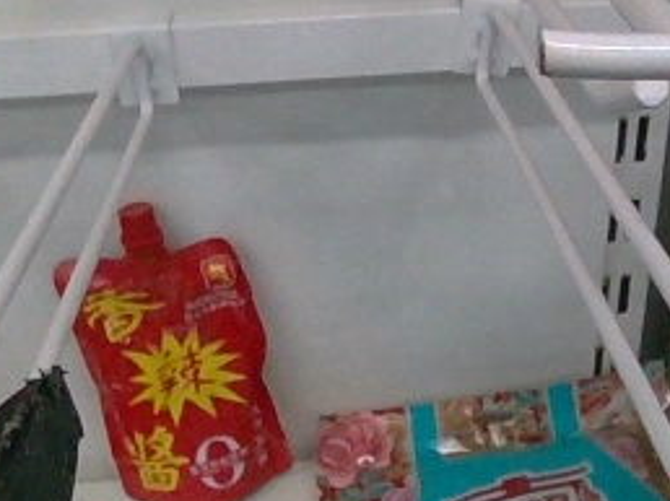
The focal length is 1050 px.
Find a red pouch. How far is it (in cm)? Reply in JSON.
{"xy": [170, 330], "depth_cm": 52.7}
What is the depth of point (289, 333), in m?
0.55
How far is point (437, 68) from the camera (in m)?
0.45
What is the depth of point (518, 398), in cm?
57.9
